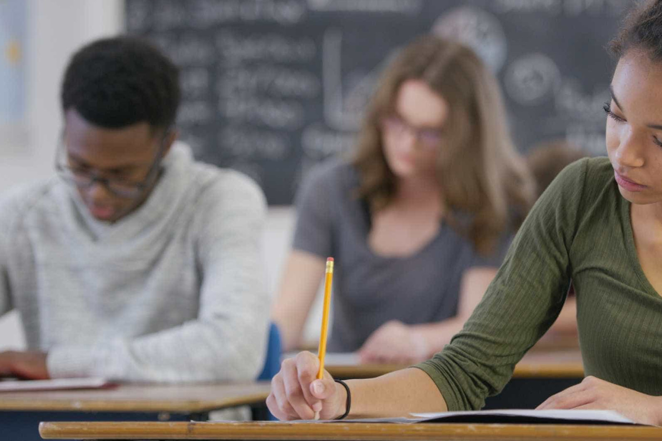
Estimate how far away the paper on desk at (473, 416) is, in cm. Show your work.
Endpoints: (346, 420), (632, 422)
True size: about 30.8 cm
Size in the image = sqrt((632 - 346)^2 + (422 - 420)^2) = 286 px
Focal length: about 2460 px
Depth = focal length * true size / size in the image = 2460 * 30.8 / 286 = 264.9 cm
